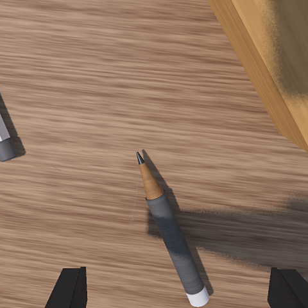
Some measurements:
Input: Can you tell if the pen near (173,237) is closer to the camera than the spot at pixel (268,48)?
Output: No.
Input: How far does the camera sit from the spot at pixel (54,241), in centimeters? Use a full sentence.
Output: From where the picture was taken, the spot at pixel (54,241) is about 18.6 cm away.
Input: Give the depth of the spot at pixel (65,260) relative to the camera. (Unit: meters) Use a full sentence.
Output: The camera is separated from the spot at pixel (65,260) by 0.189 m.
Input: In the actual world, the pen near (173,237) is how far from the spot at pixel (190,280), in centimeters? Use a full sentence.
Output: A straight line from the pen near (173,237) to the spot at pixel (190,280) would be 2.5 cm long.
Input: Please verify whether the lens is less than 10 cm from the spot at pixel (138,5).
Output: No.
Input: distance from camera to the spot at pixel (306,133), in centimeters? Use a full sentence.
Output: The camera sees the spot at pixel (306,133) at a depth of 12.9 cm.
